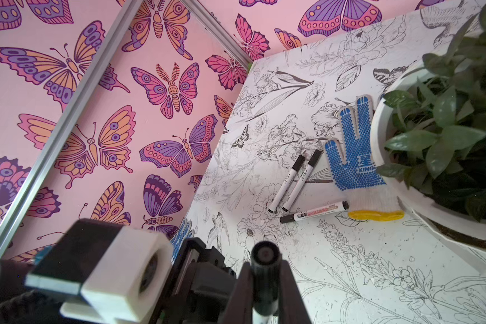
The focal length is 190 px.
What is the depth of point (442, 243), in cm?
23.5
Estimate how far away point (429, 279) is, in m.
0.232
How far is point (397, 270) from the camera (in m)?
0.254
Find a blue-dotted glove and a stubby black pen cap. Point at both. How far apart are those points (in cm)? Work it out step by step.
Blue-dotted glove: at (372, 201), depth ≈ 29.2 cm
Stubby black pen cap: at (299, 160), depth ≈ 41.5 cm
Gap in the image plane ≈ 10.8 cm
Depth gap = 41.5 - 29.2 = 12.3 cm
Straight-line distance = sqrt(gap in the image plane^2 + depth gap^2) = sqrt(10.8^2 + 12.3^2) = 16.4 cm
